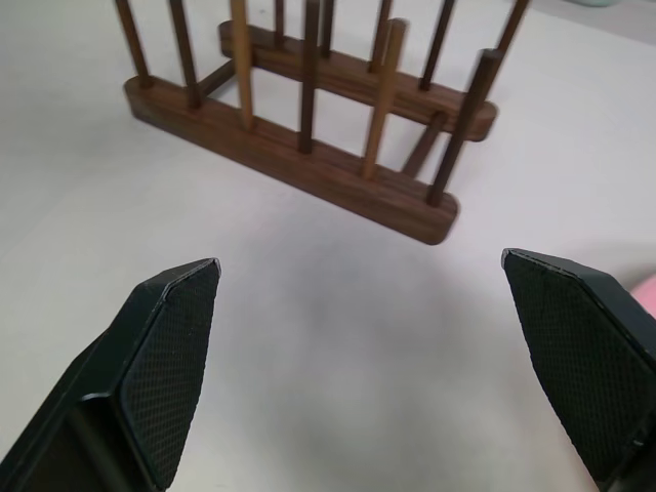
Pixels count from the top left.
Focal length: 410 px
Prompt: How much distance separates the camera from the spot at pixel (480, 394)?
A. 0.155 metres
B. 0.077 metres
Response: A

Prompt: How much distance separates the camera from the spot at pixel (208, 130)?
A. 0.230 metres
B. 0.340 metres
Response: A

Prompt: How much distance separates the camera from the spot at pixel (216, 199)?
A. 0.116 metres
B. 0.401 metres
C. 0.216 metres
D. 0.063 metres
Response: C

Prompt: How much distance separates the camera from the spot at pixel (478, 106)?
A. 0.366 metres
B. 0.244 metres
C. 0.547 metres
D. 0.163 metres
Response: D

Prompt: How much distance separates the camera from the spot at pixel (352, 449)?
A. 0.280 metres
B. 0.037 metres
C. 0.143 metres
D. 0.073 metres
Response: C

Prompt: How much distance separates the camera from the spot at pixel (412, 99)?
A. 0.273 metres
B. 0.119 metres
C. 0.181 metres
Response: A

